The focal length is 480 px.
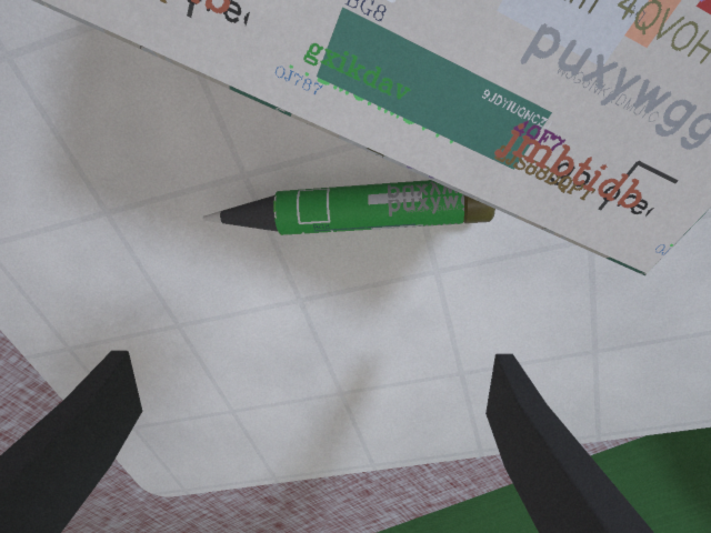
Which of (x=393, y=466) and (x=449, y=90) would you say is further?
(x=393, y=466)

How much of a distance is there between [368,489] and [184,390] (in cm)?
11.4

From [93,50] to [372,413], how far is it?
0.179 meters

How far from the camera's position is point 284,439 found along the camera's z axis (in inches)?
9.41

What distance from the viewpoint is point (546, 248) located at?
17.2cm

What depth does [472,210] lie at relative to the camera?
0.149 metres

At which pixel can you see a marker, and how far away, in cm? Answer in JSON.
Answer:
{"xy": [357, 209], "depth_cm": 15.2}

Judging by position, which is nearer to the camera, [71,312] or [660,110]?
[660,110]

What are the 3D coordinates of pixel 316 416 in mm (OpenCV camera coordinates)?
(-19, 72, 229)

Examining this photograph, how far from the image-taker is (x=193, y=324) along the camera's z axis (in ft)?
0.659

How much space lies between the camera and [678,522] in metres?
0.474

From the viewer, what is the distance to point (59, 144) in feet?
0.526

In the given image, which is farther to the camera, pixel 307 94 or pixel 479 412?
pixel 479 412

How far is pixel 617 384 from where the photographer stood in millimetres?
207

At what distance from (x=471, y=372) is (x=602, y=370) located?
0.054 m

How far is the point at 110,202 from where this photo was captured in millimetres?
171

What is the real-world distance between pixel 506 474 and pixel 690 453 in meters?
0.392

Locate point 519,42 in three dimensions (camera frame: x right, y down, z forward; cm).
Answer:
(2.1, -2.9, 6.2)
